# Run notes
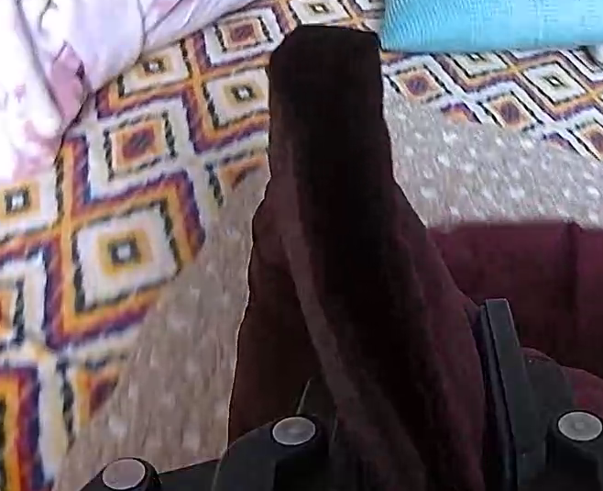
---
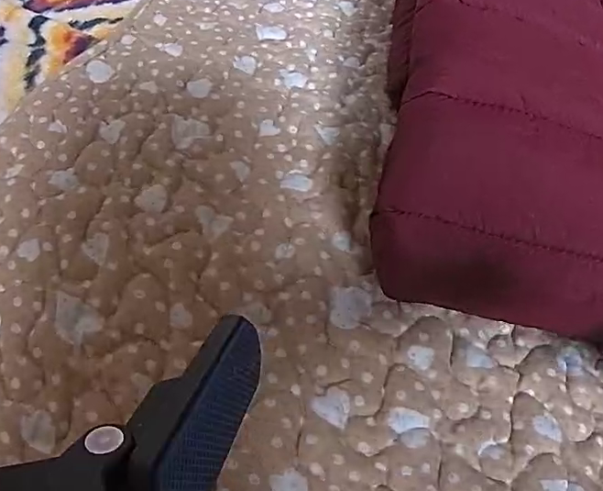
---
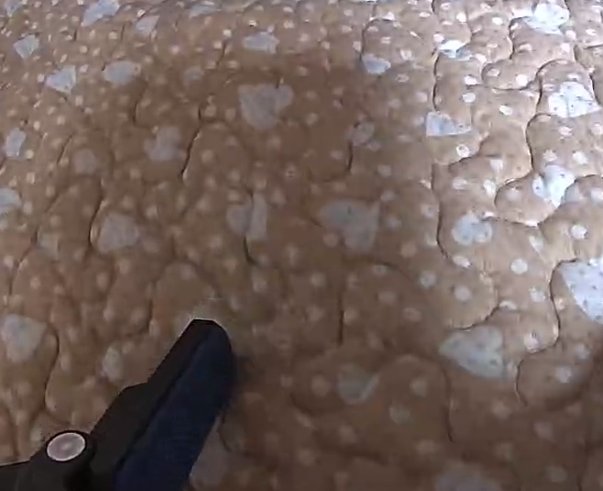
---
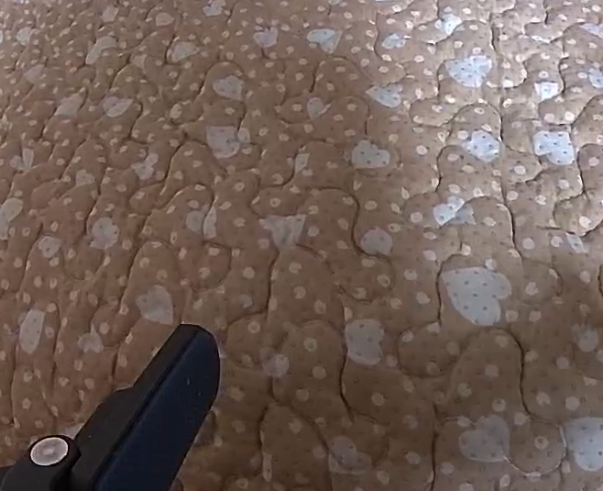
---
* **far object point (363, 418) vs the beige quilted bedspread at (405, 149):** the beige quilted bedspread at (405, 149)
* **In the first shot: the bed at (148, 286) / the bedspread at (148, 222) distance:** 2.7 inches
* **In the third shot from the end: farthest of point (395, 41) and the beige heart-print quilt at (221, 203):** point (395, 41)
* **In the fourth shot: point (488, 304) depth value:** 5.9 inches
